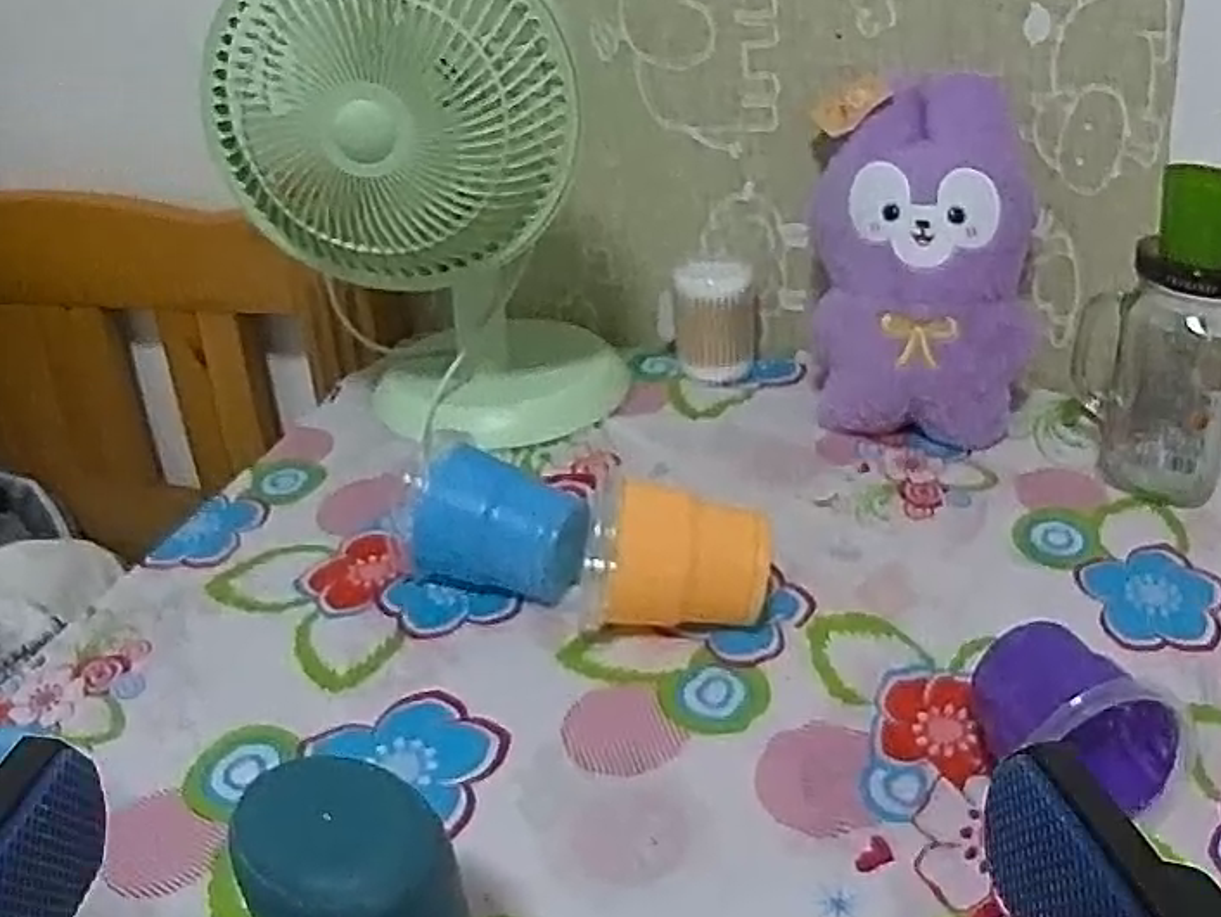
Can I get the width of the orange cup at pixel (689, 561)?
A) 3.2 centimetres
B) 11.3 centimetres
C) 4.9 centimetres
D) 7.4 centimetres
D

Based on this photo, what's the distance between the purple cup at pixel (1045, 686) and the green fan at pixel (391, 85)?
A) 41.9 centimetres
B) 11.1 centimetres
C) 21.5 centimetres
A

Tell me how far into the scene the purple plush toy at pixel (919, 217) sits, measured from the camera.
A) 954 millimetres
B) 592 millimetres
B

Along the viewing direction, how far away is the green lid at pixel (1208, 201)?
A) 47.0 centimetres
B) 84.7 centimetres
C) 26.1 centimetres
A

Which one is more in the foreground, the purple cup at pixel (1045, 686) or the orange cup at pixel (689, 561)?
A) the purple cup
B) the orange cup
A

